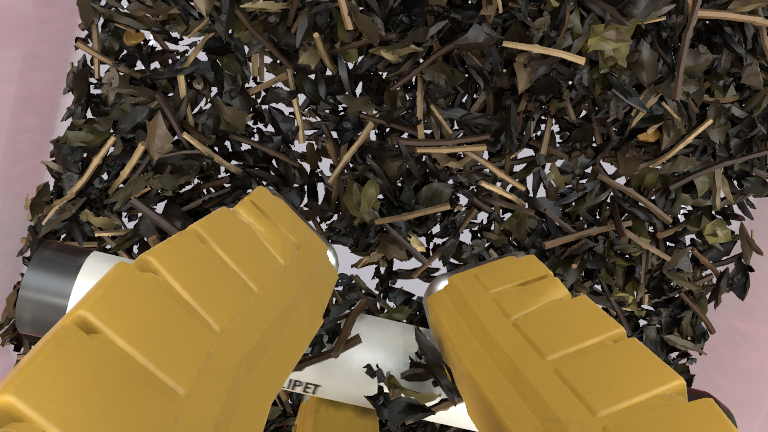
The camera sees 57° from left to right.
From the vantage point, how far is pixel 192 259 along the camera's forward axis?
0.289ft

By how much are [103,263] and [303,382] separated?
0.135 feet

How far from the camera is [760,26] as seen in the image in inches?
6.65

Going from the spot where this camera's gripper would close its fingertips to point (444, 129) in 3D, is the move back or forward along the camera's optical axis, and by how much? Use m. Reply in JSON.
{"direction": "forward", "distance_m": 0.046}

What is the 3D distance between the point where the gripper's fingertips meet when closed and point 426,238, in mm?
65

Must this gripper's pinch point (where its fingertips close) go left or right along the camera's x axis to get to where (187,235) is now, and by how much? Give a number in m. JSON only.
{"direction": "left", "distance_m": 0.022}

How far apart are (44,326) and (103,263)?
14 millimetres

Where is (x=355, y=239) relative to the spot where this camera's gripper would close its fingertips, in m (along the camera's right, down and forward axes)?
(-0.004, -0.016, 0.051)

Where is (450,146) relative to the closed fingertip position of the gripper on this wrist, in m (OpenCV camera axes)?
(0.020, -0.039, 0.046)

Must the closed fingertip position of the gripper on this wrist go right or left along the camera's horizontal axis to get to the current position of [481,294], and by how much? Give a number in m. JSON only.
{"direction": "right", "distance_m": 0.020}

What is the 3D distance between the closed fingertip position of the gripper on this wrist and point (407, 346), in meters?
0.009

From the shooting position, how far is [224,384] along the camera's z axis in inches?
3.03

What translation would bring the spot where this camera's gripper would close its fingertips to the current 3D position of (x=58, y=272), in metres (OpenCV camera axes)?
(-0.052, -0.012, -0.012)

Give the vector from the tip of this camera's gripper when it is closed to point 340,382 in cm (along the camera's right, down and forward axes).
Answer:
(-0.4, 0.8, -0.6)

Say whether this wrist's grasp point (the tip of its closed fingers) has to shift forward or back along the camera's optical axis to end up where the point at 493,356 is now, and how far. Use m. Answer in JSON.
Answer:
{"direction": "back", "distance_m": 0.028}

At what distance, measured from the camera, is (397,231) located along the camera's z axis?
0.18 m

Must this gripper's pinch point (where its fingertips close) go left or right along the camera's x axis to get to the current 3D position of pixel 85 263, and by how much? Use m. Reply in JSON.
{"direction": "left", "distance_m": 0.049}

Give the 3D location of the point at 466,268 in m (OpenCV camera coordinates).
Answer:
(0.015, 0.010, 0.130)

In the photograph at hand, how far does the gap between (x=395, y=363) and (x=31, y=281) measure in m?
0.06

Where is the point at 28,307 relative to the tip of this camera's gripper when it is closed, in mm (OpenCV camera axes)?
(-57, -6, -14)
